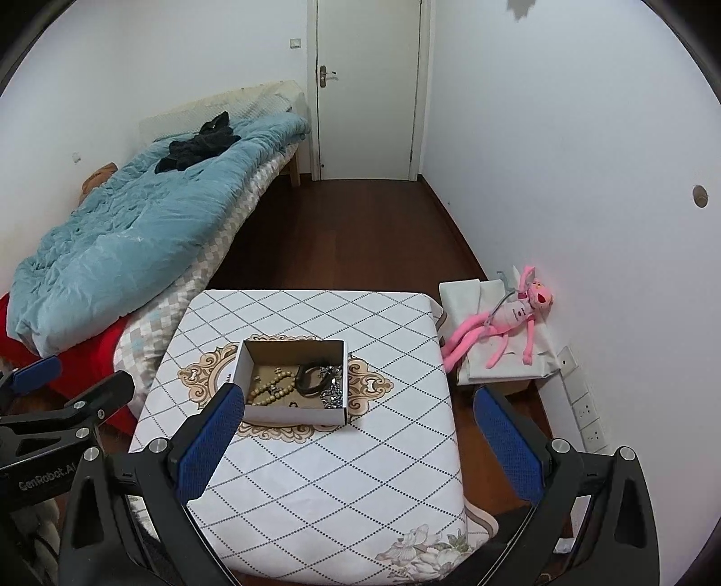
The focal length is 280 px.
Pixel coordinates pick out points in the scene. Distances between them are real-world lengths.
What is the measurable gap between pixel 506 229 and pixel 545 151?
0.396 meters

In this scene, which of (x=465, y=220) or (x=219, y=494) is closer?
(x=219, y=494)

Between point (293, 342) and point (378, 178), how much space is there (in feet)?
7.167

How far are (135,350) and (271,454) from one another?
15.14 inches

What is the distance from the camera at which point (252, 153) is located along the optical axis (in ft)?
3.685

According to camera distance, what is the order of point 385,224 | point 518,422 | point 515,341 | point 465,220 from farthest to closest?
point 385,224, point 465,220, point 515,341, point 518,422

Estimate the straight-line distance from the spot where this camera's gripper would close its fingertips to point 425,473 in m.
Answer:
0.324

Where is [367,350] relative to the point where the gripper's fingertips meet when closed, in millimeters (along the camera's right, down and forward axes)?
(16, 44, 385)

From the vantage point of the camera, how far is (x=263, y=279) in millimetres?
1328

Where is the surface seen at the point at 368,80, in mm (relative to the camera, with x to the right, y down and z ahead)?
(79, -1723, 1609)

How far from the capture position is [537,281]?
811 millimetres

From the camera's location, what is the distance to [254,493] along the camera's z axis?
1.055 feet

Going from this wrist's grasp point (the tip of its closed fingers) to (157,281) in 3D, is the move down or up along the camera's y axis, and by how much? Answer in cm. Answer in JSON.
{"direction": "up", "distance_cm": 9.6}

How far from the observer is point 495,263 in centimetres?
112.6

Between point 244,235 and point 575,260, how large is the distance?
170.5 cm

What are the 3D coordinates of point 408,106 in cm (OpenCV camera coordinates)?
(39.7, -158.7, 176.9)

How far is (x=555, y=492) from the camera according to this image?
45 mm

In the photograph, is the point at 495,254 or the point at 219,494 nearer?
the point at 219,494

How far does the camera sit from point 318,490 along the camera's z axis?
335 millimetres

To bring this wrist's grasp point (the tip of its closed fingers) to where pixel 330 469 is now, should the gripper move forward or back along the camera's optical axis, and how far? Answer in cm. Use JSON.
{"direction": "forward", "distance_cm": 22.9}

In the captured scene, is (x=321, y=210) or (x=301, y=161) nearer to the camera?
(x=321, y=210)

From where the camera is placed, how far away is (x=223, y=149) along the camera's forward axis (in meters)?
1.239

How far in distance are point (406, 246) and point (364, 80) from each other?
140.8 centimetres

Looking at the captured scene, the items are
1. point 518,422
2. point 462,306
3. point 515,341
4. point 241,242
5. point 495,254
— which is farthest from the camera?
point 241,242

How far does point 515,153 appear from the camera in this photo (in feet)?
2.730

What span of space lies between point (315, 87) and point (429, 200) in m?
1.279

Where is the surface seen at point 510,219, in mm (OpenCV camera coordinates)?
(612, -349, 960)
